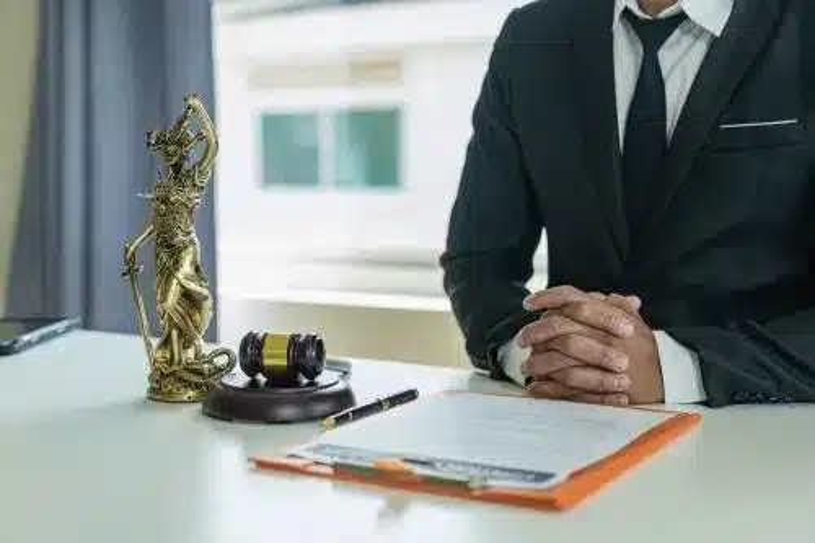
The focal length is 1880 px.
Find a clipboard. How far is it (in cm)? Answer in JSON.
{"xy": [497, 493], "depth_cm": 136.5}
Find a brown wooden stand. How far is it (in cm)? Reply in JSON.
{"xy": [279, 398], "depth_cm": 161.4}
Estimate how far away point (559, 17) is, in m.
2.17
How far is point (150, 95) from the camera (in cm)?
278.0
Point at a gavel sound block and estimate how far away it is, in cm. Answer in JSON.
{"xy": [281, 382], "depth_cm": 164.5}
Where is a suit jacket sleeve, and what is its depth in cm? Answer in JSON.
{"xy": [493, 220], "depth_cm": 215.4}
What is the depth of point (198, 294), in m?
1.71
